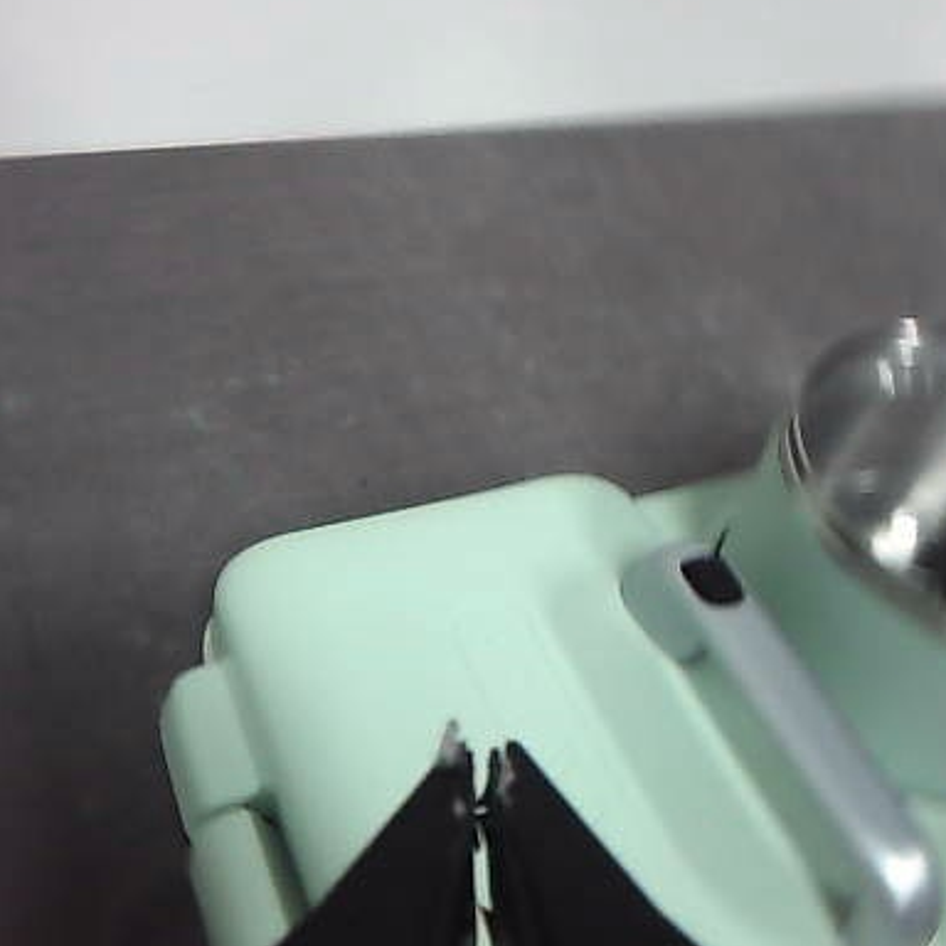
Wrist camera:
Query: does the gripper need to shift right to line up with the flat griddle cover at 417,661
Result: no
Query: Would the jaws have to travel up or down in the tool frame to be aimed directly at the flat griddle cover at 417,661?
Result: down
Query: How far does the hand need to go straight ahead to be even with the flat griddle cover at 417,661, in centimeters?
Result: 21.0 centimeters
